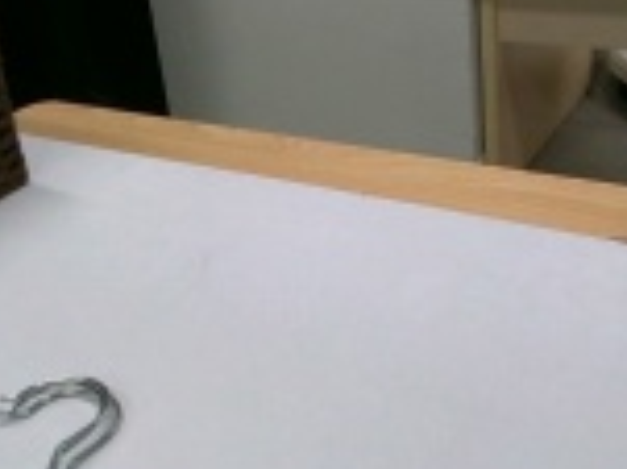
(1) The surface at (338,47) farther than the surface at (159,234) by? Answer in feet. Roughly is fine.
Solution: 4 feet
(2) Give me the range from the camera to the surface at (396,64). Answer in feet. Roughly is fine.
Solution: 5 feet
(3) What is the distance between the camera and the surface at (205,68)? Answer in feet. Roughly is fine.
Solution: 6 feet
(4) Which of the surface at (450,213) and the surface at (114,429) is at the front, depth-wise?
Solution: the surface at (114,429)
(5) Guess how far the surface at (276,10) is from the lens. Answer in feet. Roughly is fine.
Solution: 6 feet
